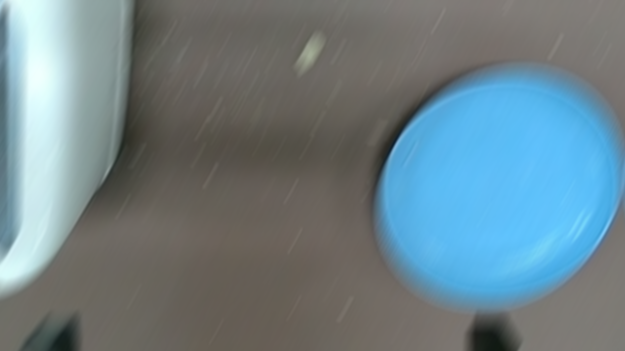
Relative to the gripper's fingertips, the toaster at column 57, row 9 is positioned 11.8 cm to the left, 8.5 cm up and 17.0 cm forward.
